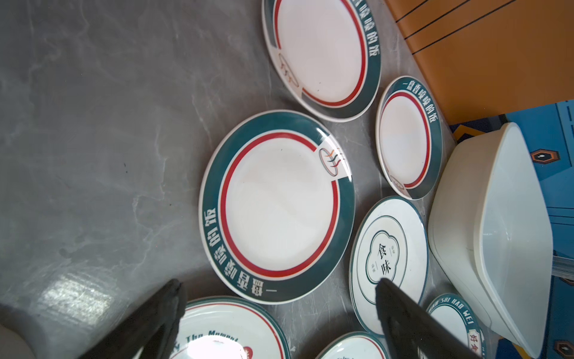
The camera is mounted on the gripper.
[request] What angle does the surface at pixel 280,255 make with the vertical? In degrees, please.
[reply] 81°
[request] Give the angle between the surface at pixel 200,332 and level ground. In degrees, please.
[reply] 16°
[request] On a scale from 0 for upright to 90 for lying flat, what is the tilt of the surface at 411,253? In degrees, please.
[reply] 63°
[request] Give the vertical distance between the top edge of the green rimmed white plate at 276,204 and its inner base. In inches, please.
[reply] 1 inch
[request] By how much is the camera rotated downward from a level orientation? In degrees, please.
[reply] 59°
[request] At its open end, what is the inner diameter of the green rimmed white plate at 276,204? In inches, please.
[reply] 8 inches
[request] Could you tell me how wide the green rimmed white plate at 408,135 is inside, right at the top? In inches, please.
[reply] 7 inches
